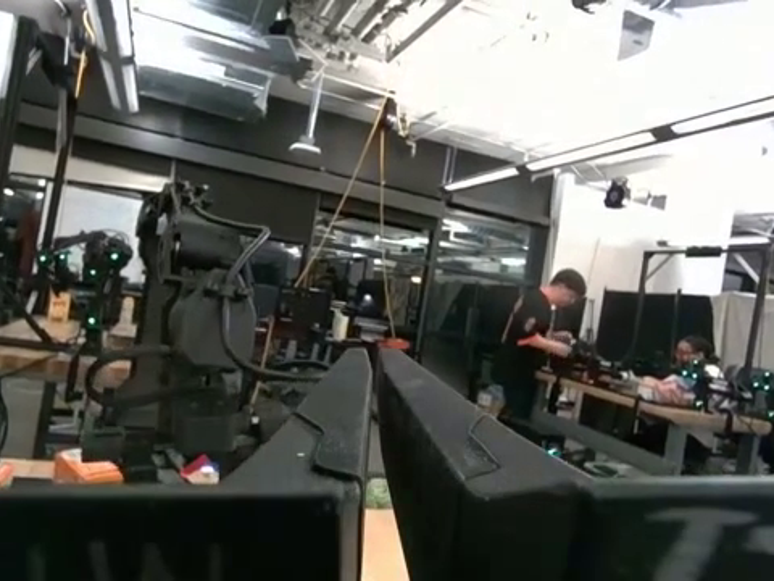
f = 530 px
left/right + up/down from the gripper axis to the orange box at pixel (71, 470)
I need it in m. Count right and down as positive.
(-0.237, 0.246)
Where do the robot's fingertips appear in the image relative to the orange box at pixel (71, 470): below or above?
above
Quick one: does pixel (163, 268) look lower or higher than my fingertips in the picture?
higher
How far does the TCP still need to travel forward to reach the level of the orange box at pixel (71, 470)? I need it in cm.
26.8
